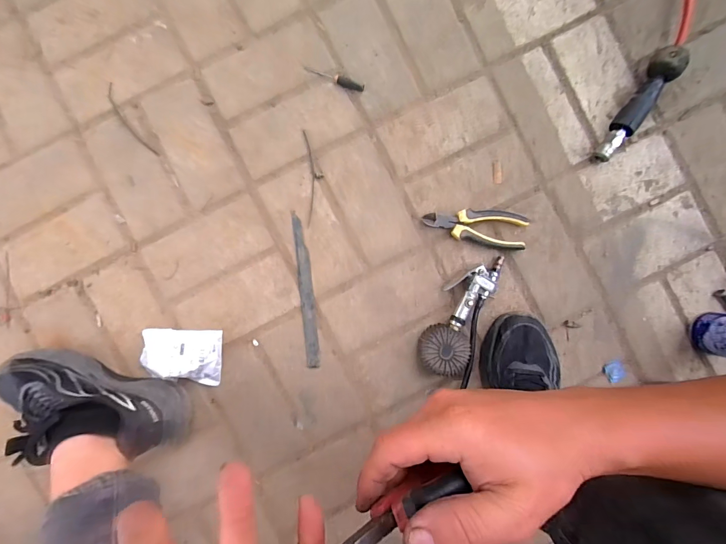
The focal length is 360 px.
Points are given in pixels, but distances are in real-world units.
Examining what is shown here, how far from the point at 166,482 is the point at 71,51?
0.662m

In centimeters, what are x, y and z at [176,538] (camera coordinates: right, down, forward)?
(-28.3, 40.5, 54.0)

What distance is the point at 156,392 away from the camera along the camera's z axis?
1.641 ft

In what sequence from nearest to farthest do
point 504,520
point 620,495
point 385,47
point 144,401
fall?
1. point 504,520
2. point 620,495
3. point 144,401
4. point 385,47

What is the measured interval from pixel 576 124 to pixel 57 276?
32.06 inches

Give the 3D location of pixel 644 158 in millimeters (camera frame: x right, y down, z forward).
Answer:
(416, -168, 525)

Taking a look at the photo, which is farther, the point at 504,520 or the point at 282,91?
the point at 282,91

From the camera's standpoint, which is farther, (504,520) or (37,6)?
(37,6)

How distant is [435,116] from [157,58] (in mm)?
426

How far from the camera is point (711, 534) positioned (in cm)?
18.2

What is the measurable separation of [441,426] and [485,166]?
44.5 cm

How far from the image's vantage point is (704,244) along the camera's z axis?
520 millimetres

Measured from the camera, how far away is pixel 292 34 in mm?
533

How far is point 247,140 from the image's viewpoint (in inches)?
21.08

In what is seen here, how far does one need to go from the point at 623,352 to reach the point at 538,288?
0.161 meters

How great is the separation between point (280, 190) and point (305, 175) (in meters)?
0.043

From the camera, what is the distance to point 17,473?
558mm

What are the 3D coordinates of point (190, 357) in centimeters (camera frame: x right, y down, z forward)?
(-24.4, 12.0, 50.2)

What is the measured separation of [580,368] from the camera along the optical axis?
0.536m

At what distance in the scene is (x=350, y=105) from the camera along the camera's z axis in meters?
0.537

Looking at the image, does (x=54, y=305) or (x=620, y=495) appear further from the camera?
(x=54, y=305)

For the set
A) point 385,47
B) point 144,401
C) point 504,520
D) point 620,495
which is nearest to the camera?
point 504,520

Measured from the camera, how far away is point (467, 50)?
53.2 centimetres
